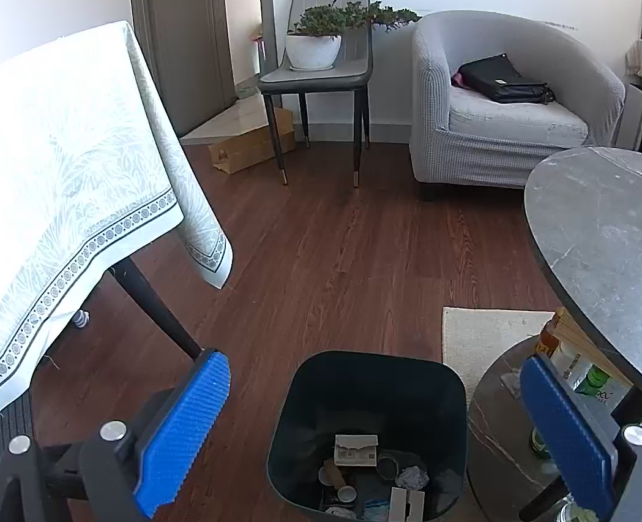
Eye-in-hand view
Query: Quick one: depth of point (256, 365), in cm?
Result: 83.7
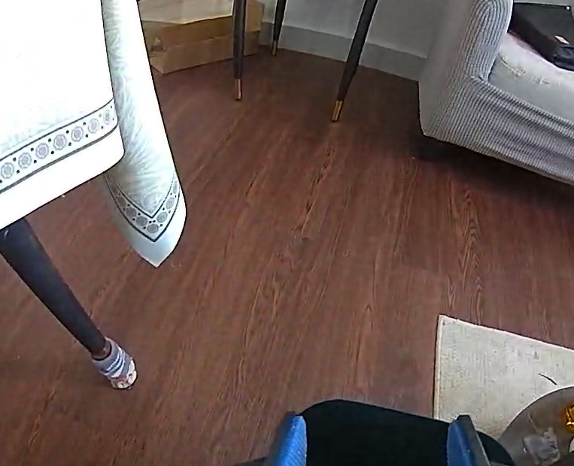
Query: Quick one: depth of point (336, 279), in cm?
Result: 86.5
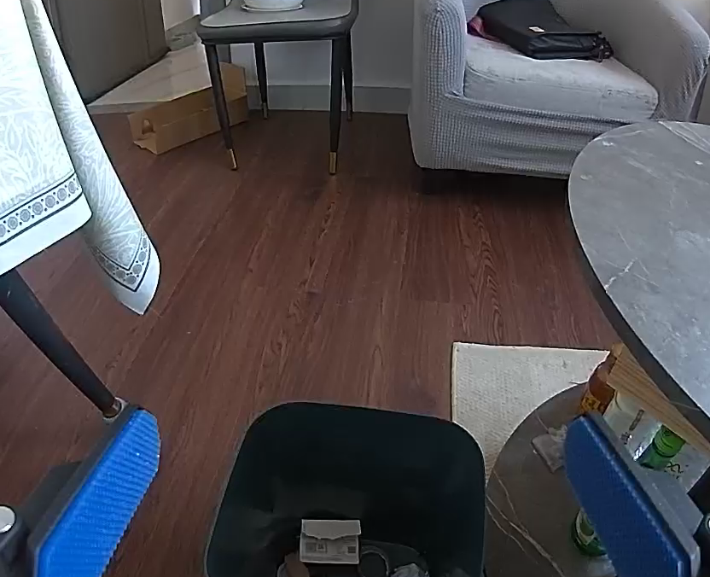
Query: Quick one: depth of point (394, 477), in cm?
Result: 55.4
